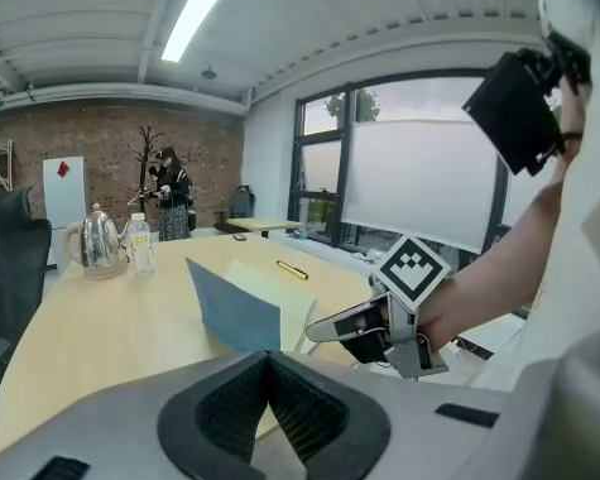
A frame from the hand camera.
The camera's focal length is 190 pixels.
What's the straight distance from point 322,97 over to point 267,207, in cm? 197.3 centimetres
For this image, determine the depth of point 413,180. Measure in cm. 201.1 centimetres
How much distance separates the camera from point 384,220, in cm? 228.4 centimetres
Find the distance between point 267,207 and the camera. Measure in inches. 131.5 inches
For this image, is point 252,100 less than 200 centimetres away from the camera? no
